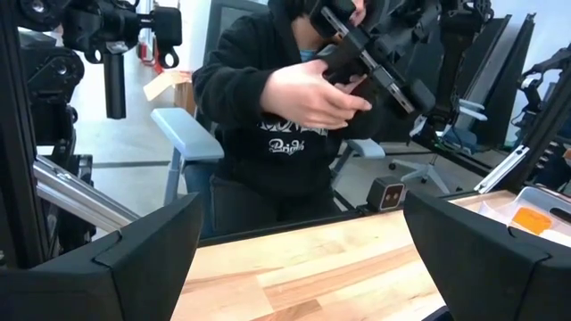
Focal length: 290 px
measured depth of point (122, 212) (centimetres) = 24.4
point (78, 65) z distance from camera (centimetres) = 38.0
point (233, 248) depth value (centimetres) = 36.5
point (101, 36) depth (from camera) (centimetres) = 44.0
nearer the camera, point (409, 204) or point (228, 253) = point (409, 204)
